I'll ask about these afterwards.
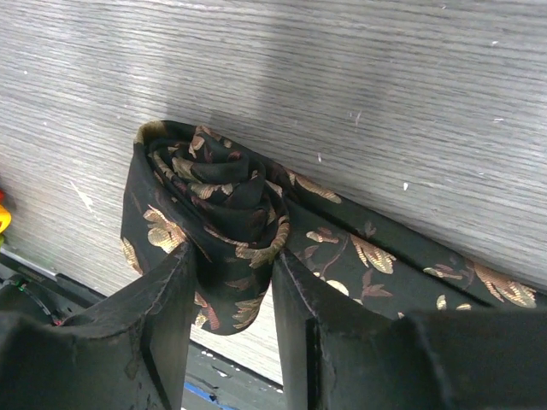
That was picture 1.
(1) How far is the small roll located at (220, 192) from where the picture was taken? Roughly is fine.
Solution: 135 mm
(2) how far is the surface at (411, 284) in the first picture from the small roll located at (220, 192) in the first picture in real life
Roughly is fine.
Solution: 86 mm
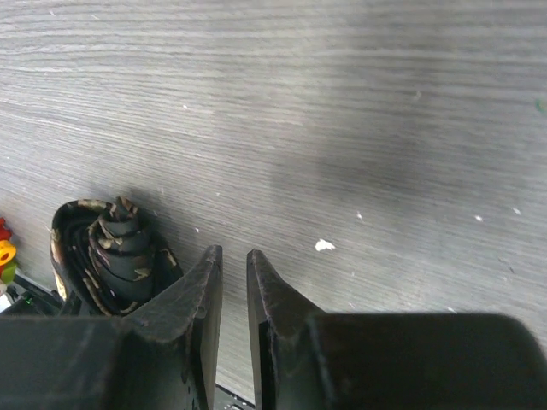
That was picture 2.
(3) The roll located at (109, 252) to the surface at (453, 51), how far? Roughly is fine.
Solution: 196 mm
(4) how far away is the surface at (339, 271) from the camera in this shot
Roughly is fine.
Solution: 188 mm
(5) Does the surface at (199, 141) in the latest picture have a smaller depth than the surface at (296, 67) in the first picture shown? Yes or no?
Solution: no
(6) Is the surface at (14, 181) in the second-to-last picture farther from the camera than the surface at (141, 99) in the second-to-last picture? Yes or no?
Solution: yes
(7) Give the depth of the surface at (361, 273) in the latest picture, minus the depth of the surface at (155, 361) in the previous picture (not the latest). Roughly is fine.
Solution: 106 mm
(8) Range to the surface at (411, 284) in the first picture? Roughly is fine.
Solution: 155 mm
